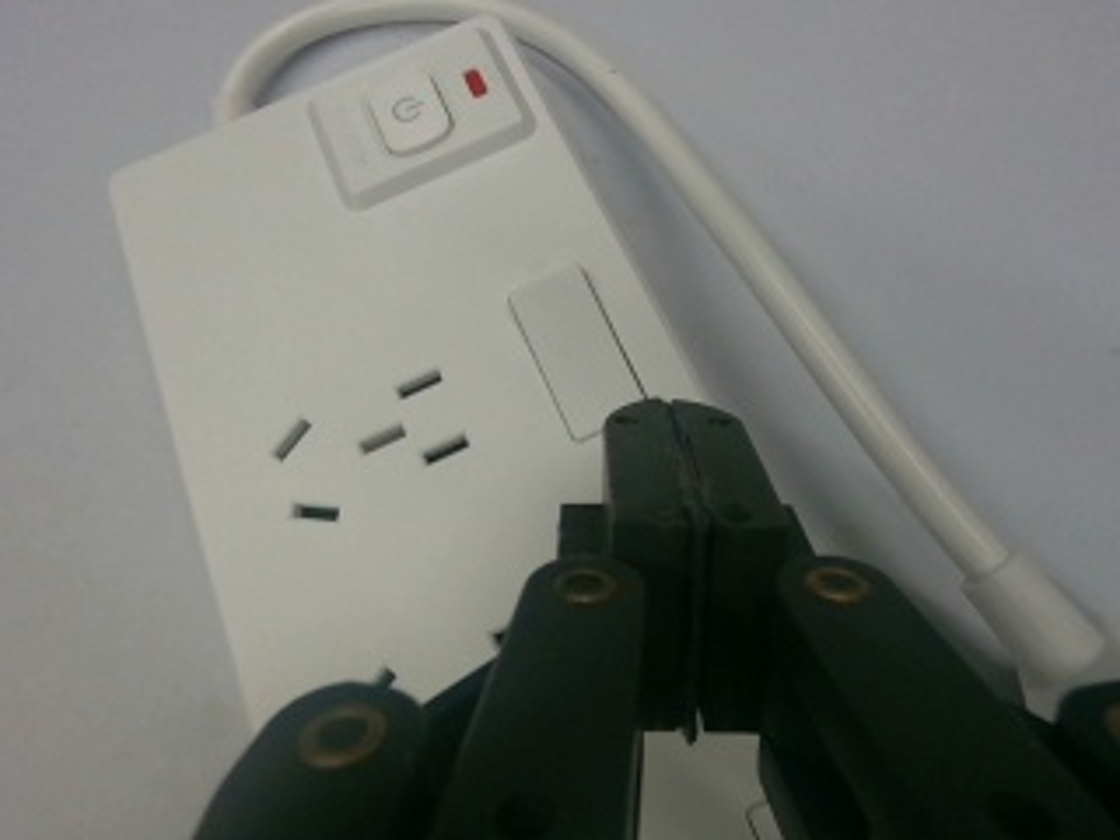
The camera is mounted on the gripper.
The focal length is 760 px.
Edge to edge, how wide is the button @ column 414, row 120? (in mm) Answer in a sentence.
Width-wise, the button @ column 414, row 120 comes in at 13 millimeters.
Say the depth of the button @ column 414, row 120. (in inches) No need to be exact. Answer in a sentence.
Relative to the camera, the button @ column 414, row 120 sits at a depth of 6 inches.
